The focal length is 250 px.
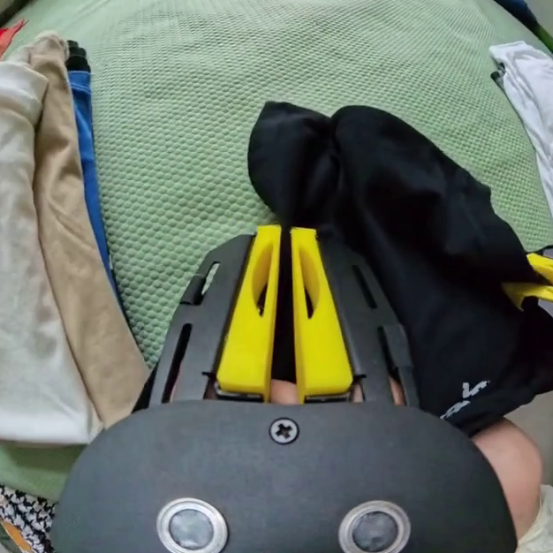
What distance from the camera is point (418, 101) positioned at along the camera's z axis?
0.661 feet

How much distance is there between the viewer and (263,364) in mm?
71

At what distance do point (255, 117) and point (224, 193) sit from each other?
78mm

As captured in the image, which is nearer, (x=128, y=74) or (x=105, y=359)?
(x=105, y=359)

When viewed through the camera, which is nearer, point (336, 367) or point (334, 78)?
point (336, 367)

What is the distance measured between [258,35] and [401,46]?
0.192 m

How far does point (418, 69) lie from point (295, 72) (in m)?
0.164

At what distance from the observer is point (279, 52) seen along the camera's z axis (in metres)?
0.199

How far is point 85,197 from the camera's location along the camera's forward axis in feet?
0.455

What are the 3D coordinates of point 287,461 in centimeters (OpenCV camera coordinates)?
(0.2, 4.1, 4.7)

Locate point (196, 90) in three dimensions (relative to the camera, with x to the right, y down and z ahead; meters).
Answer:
(-0.080, -0.176, 0.190)

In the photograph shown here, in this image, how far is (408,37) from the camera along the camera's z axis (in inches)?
8.36

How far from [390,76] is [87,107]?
313 mm

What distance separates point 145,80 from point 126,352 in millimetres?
256

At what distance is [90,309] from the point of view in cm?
13.4

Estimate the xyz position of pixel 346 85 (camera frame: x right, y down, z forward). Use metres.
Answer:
(0.072, -0.195, 0.201)

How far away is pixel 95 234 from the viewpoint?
144mm

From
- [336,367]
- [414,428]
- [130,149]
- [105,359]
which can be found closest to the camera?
[414,428]

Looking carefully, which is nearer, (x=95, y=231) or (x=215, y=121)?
(x=95, y=231)

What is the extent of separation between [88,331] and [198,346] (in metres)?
0.117

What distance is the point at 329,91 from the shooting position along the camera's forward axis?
0.199 m

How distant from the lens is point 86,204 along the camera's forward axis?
0.449 feet

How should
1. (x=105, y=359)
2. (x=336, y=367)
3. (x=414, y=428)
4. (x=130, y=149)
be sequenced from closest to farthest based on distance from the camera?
1. (x=414, y=428)
2. (x=336, y=367)
3. (x=105, y=359)
4. (x=130, y=149)
